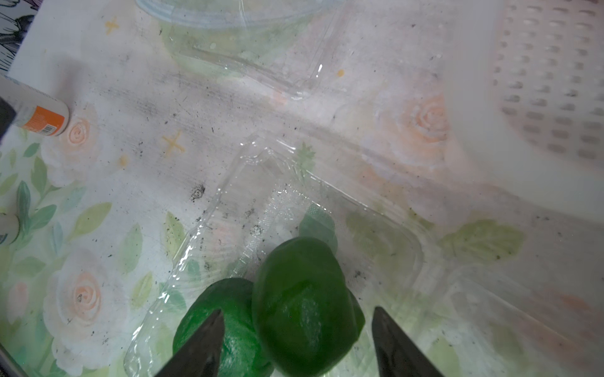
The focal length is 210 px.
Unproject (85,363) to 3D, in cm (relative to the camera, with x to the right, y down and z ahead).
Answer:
(-20.7, 15.2, 20.7)

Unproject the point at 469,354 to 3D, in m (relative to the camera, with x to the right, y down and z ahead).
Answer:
(0.117, 0.100, 0.142)

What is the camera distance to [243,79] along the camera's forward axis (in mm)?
207

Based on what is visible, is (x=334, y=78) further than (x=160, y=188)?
No

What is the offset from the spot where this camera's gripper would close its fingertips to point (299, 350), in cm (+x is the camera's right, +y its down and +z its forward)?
(0.1, 1.5, 0.2)

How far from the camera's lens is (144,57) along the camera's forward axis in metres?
0.24

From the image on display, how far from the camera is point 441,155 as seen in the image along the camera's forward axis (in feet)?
0.53

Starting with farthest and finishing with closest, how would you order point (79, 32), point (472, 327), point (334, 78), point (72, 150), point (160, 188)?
point (79, 32), point (72, 150), point (160, 188), point (334, 78), point (472, 327)

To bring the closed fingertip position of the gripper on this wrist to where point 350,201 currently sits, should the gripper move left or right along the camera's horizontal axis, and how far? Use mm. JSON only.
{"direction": "right", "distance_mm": 43}

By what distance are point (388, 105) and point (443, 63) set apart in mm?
52

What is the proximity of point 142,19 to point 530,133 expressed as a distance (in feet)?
1.27

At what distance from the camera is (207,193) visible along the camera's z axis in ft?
0.66

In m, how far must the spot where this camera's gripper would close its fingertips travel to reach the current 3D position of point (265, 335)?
0.02

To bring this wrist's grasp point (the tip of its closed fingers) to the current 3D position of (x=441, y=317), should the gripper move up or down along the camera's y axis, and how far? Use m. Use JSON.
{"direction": "down", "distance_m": 0.029}

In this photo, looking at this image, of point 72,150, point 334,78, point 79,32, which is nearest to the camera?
point 334,78

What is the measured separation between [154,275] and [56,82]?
26.9 cm

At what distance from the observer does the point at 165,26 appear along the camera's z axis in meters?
0.24

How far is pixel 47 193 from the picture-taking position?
243 millimetres

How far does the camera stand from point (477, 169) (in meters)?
0.15

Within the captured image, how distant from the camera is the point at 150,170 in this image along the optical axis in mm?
217

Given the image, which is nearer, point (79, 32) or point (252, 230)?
point (252, 230)

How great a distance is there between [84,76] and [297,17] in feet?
0.86

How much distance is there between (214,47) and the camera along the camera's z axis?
0.22 m

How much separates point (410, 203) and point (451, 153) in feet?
0.15

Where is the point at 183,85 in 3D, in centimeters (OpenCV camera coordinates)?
(-11.8, -10.9, 22.2)

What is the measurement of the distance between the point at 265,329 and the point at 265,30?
239 millimetres
